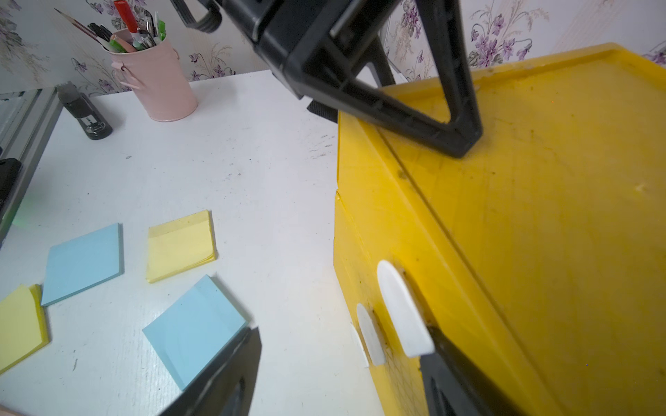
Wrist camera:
Estimate how far from the lens the pink pen cup at 154,83 is.
15.4 in
Estimate depth: the surface at 259,279.
11.5 in
Work out how far the surface at 271,331 is from the camera's viewpoint.
10.3 in
Estimate the camera's range to the surface at 70,313.
10.4 in
Work out how far the surface at 411,169 is from the camera's viewpoint.
4.1 in
I'm trying to figure out if the surface at 113,291 or the surface at 154,379 is closer to the camera. Which?
the surface at 154,379
What depth does the camera see the surface at 245,288 at?
11.2 in
how far the pink pen cup at 154,83 from the surface at 70,313
13.0 in
